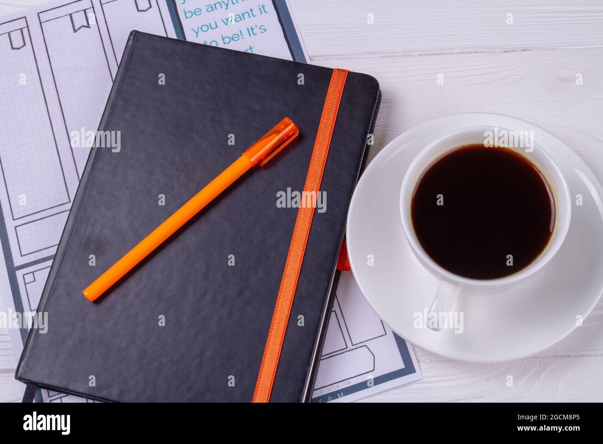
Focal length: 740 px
Please, the length of the pen clip?
Options: 0.019 metres | 0.029 metres
Answer: 0.029 metres
will need to grip the white coffee cup, how wide is it
Options: 0.095 metres | 0.052 metres
Answer: 0.095 metres
What's the orange elastic band at (298,240)'s width?
Answer: 0.008 metres
The pen cap — how wide is it in reality?
Answer: 0.013 metres
